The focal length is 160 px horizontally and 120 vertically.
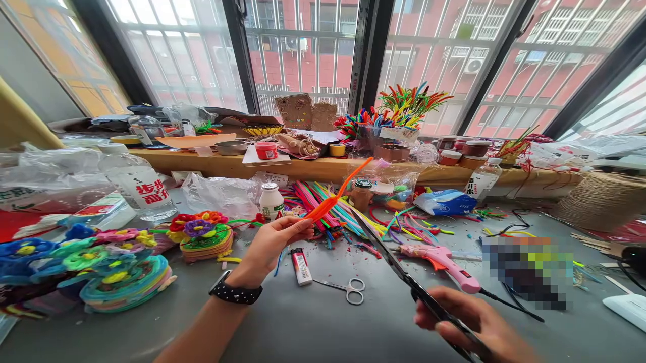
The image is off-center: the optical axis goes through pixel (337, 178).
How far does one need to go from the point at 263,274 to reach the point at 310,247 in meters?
0.151

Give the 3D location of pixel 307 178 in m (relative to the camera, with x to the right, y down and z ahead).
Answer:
(-0.107, -0.001, 0.577)

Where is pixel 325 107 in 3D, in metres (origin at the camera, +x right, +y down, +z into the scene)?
(-0.074, -0.606, 1.019)

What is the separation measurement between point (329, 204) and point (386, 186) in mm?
291

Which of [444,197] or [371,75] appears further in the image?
[371,75]

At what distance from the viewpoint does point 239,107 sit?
3.642 ft

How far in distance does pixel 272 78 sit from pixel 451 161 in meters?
1.196

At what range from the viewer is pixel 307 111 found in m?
1.027

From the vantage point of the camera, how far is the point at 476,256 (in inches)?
13.81

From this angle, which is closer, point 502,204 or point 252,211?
point 252,211

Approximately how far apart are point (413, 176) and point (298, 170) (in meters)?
0.374

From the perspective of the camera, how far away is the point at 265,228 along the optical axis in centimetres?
23.7

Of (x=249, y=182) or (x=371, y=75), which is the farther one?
(x=371, y=75)

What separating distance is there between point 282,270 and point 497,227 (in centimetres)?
58.1

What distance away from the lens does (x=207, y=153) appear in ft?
1.779

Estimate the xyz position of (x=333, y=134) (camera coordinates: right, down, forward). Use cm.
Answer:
(-1.7, -32.7, 87.4)

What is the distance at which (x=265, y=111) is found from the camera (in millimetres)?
1052

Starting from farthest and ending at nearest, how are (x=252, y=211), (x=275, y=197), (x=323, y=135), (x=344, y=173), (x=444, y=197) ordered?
(x=323, y=135) → (x=344, y=173) → (x=444, y=197) → (x=252, y=211) → (x=275, y=197)

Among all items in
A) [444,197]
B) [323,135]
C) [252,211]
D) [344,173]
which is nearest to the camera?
[252,211]

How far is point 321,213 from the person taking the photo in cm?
25.7

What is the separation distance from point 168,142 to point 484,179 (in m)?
1.038

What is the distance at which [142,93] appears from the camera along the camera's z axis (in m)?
1.014

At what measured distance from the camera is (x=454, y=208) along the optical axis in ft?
1.525
